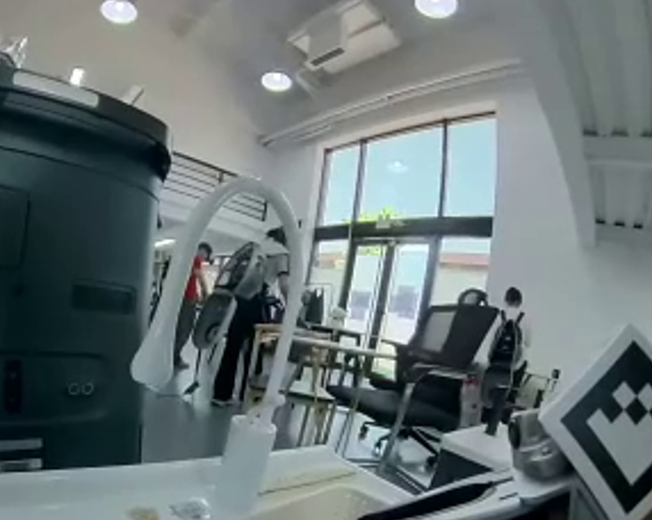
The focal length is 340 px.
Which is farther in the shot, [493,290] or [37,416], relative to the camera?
[493,290]

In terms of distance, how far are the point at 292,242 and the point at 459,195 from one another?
5.432 m

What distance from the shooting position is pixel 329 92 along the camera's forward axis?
6.409 metres

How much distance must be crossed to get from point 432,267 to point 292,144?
11.878ft

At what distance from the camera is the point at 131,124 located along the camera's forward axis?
50.0 centimetres

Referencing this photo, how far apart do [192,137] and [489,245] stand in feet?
15.783

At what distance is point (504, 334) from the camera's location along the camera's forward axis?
3742 millimetres

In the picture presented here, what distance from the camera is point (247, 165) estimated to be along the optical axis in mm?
6667

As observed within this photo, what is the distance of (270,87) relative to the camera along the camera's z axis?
595.7 centimetres

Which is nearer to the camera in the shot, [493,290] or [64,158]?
[64,158]

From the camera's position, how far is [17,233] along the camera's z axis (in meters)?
0.378

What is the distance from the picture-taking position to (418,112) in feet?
18.559

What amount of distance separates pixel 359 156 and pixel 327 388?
5594 millimetres

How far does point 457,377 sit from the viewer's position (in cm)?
148.1

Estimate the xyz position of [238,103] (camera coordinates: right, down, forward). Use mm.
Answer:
(-1425, -2951, 6436)

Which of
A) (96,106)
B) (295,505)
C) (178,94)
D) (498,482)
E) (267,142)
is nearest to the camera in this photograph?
(498,482)

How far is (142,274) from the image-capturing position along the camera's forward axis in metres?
0.577

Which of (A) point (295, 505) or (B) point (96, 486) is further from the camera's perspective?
(A) point (295, 505)

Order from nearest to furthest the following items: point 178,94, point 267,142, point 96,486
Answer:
point 96,486
point 178,94
point 267,142

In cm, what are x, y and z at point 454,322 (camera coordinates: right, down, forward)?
(69.2, 30.1, 192.1)

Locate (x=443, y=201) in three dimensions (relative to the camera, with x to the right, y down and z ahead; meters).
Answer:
(1.709, -0.870, 5.494)

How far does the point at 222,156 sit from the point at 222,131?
45.7cm

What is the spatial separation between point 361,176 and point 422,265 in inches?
78.82
